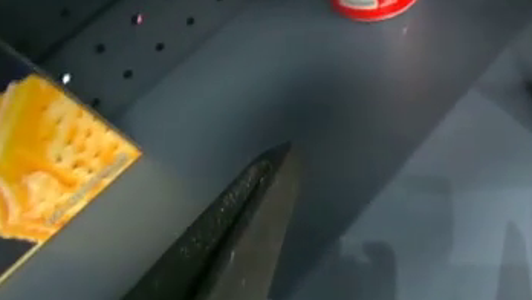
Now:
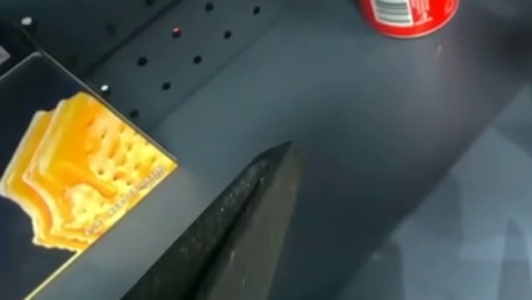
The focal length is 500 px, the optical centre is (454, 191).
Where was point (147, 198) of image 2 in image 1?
[110, 187]
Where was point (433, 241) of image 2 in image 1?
[410, 212]
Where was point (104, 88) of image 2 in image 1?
[65, 78]
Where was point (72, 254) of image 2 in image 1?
[33, 245]
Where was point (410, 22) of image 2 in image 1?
[375, 4]
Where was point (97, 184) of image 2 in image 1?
[55, 172]
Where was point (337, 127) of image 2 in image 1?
[306, 108]
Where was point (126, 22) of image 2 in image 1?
[81, 6]
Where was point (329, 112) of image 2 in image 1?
[298, 93]
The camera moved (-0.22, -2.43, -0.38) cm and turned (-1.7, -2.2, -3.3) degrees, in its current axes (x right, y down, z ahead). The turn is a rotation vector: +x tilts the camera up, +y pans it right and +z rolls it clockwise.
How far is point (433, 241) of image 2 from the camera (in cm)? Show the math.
Same point in image 1: (410, 212)
Lens distortion: small
Corrected for the turn = (410, 212) rotated by (1.7, 2.2, 3.3) degrees = (429, 195)
Shift in y = 195 - 241 = -46 px
Pixels from centre = 195 - 191 = 4 px
Depth = (focal length * move down - pixels from centre * move ahead) / shift = (500 * (-2.43) - 4 * (-0.38)) / (-46) = (-1215 - (-1.52)) / (-46) = -1213.48 / (-46) = 26.4 cm
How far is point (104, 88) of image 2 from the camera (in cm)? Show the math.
Same point in image 1: (65, 78)
Lens distortion: too large to triangulate
Depth by eye: about 27.8 cm
